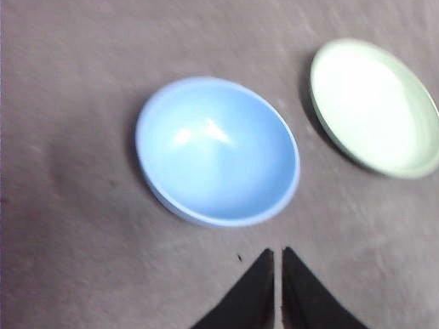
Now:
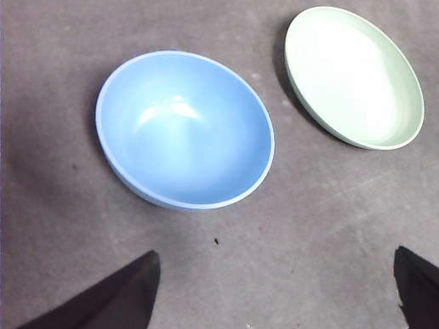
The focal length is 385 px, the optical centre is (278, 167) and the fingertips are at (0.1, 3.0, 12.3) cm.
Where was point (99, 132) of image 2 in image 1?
[139, 150]
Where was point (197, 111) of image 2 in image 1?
[229, 135]
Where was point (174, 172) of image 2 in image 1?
[205, 190]
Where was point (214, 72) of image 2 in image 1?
[246, 99]
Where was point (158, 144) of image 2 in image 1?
[191, 164]
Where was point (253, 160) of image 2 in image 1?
[279, 181]
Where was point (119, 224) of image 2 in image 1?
[150, 238]
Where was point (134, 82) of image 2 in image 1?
[173, 106]
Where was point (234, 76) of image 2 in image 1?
[264, 103]
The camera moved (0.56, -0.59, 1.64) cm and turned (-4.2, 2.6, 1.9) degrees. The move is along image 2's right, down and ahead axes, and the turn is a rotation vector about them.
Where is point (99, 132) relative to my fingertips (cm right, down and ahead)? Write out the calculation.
In image 1: (139, 150)
Lens distortion: small
Corrected for the turn = (139, 150) rotated by (4.2, -2.6, -1.9) degrees = (117, 126)
Parallax in x = 117 - 99 = 18 px
Pixels from centre = 117 - 278 = -161 px
Depth = (focal length * move right - pixels from centre * move ahead) / parallax = (385 * 0.56 - (-161) * 1.64) / 18 = (215.6 - (-264.04)) / 18 = 479.64 / 18 = 26.6 cm
Right of the camera = (x - centre x) * depth / focal length = (99 - 278) * 26.6 / 385 = -12.4 cm
Down from the camera = (y - centre y) * depth / focal length = (132 - 167) * 26.6 / 385 = -2.4 cm
From the fingertips = (right, down, depth) - fingertips = (-12.4, -2.4, 26.6) - (0.1, 3.0, 12.3) = (-12.5, -5.4, 14.3) cm
Is that point where the fingertips would close? no
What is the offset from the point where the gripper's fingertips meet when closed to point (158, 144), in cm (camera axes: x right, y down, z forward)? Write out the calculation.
In image 1: (191, 164)
Lens distortion: small, but the shift is too small to rely on once the turn is undone
Estimated depth: about 32.8 cm
Right of the camera = (x - centre x) * depth / focal length = (158 - 278) * 32.8 / 385 = -10.2 cm
Down from the camera = (y - centre y) * depth / focal length = (144 - 167) * 32.8 / 385 = -2.0 cm
From the fingertips = (right, down, depth) - fingertips = (-10.2, -2.0, 32.8) - (0.1, 3.0, 12.3) = (-10.3, -5.0, 20.5) cm
Is that point where the fingertips would close? no
